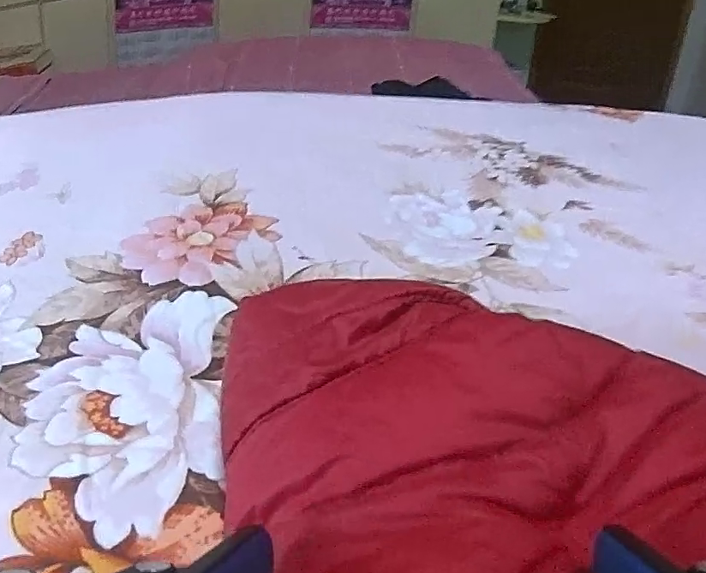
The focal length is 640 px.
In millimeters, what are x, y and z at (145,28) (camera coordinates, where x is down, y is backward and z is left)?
(-955, -2153, 774)

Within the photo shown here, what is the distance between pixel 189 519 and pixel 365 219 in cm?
24.3

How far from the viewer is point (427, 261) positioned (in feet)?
1.217

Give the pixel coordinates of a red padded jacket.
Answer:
[537,437]

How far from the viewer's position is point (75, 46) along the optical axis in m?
2.124

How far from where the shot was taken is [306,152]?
494 mm

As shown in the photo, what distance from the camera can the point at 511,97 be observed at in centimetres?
150.0

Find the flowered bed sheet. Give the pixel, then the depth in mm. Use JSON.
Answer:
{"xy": [23, 249], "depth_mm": 367}

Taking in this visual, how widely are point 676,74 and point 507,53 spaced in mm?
1043

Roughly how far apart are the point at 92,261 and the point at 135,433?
0.148m

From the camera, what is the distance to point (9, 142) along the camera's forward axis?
51.4 cm

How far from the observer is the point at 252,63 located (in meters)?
1.683

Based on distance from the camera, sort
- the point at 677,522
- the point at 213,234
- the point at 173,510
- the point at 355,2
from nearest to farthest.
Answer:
the point at 677,522 < the point at 173,510 < the point at 213,234 < the point at 355,2

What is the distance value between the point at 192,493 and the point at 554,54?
3070 millimetres

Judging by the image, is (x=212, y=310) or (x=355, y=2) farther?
(x=355, y=2)

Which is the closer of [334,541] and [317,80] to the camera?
[334,541]

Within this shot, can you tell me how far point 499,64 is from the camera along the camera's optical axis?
1764 millimetres

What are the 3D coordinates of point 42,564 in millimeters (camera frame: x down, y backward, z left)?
(89, -188, 110)

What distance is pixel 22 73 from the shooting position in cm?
194.2
